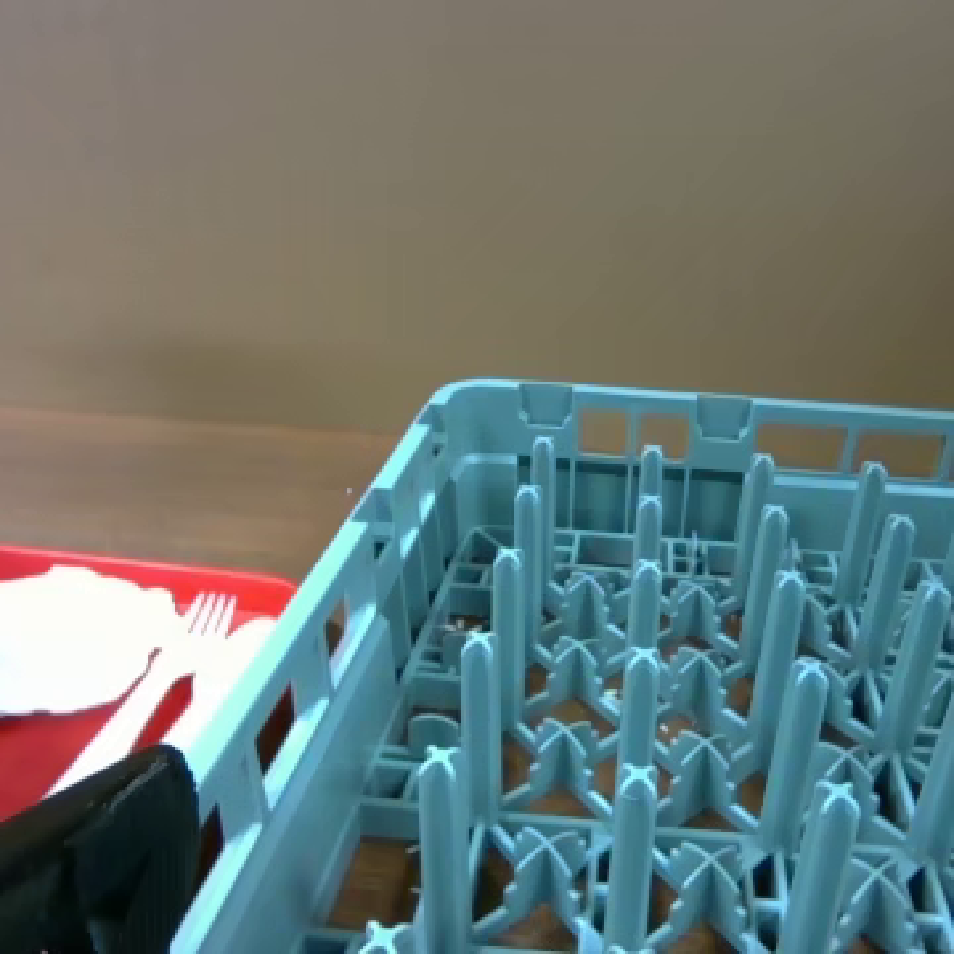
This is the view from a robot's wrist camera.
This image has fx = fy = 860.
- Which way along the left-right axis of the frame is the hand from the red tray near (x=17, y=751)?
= right
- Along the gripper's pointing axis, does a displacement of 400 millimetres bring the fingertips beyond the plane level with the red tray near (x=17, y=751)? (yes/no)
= yes
